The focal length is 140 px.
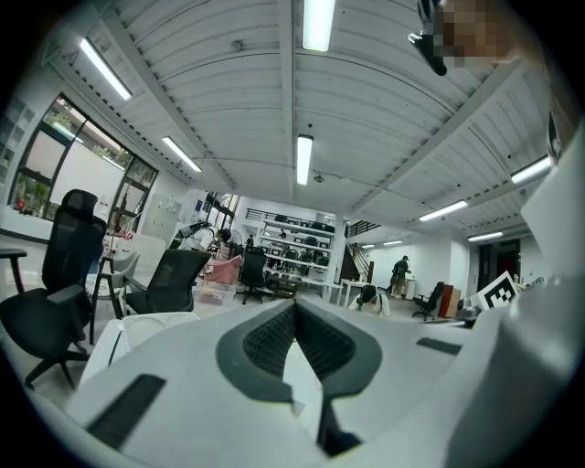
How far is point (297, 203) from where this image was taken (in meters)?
3.941

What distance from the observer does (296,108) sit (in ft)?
4.633

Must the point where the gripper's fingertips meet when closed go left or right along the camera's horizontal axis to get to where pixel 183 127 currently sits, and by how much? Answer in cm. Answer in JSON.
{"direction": "left", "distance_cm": 191.9}

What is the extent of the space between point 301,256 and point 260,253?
1.033m

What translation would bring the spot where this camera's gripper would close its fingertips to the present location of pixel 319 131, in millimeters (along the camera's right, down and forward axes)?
(376, -1538, 1609)

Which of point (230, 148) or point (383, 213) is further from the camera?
point (383, 213)

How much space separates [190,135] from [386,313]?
167.55 inches

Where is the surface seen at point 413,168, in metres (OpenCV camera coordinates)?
(1.888, -1.011, 1.631)

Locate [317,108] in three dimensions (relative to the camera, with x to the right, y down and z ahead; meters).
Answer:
(0.307, -1.563, 1.360)

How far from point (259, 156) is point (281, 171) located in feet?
1.958

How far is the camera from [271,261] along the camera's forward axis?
364.2 cm

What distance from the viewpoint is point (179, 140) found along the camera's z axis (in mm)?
2114

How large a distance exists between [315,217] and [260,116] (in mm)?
4182

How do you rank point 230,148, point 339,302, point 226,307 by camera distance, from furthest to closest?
point 339,302
point 230,148
point 226,307

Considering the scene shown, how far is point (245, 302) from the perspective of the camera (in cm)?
232.5

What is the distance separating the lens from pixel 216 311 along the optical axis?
175.7 centimetres

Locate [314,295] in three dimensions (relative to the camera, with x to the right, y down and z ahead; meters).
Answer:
(0.564, 1.627, 3.360)

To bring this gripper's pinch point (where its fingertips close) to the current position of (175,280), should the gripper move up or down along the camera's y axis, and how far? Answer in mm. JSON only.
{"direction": "down", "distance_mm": 302}

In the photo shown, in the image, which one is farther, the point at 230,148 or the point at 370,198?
the point at 370,198

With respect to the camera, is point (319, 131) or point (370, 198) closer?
point (319, 131)

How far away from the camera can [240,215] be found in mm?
5050

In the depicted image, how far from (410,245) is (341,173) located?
4704 mm

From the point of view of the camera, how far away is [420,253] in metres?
4.062

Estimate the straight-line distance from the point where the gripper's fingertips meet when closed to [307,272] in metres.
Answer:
3.640

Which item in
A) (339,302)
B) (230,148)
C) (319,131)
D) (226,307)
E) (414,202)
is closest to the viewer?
(319,131)

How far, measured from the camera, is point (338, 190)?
3220 millimetres

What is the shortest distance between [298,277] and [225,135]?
3246 mm
